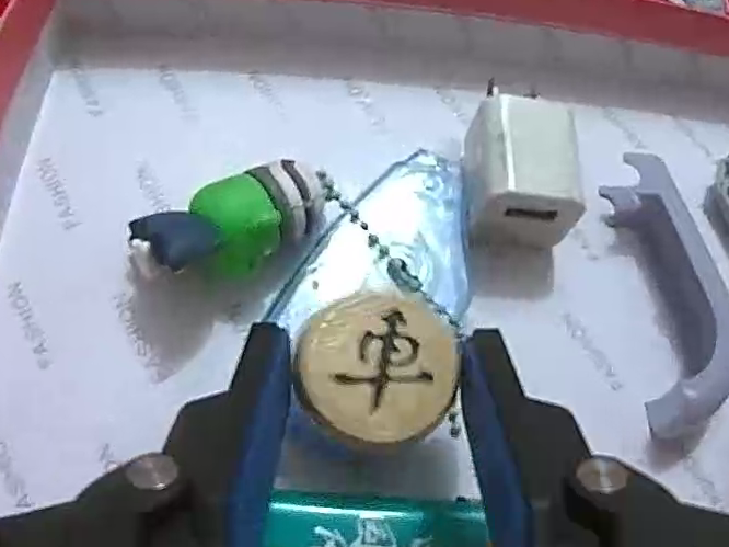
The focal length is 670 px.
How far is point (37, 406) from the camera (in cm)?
12.8
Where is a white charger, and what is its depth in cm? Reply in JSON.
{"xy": [522, 159], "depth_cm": 15.2}
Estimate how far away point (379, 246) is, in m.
0.15
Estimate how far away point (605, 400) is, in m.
0.15
